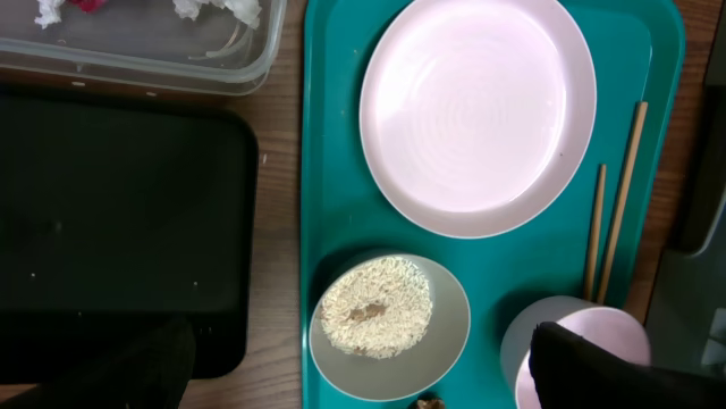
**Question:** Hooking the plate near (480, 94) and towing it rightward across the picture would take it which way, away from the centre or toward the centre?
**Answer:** away from the centre

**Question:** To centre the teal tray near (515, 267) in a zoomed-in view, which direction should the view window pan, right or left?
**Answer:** right

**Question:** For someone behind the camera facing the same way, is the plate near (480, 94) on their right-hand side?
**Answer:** yes

